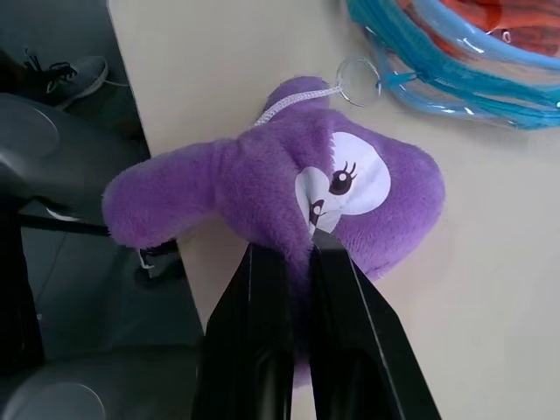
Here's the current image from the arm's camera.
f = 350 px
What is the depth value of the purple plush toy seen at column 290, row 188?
Around 0.085 m
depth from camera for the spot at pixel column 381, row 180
Around 0.111 m
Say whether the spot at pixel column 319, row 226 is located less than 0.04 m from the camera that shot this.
No
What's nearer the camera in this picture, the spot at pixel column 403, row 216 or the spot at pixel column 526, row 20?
The spot at pixel column 403, row 216
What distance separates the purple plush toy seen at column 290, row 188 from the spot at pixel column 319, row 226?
Around 0.016 m
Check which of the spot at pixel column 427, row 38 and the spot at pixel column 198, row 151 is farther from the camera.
The spot at pixel column 427, row 38
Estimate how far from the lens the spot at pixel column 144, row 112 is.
Around 0.170 m
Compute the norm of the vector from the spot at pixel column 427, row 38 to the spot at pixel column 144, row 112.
Around 0.137 m
